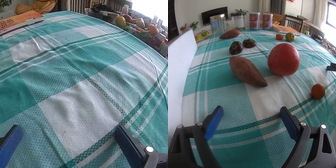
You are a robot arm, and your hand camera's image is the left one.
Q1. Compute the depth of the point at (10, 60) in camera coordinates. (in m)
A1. It's roughly 0.170 m from the lens.

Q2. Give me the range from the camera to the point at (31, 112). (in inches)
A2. Approximately 4.4 in.

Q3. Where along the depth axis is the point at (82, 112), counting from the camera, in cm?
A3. Approximately 12.1 cm.

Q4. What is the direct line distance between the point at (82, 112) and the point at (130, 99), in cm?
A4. It's about 7.1 cm.

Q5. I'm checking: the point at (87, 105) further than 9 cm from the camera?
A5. yes

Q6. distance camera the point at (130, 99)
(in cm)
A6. It's 14.2 cm away.

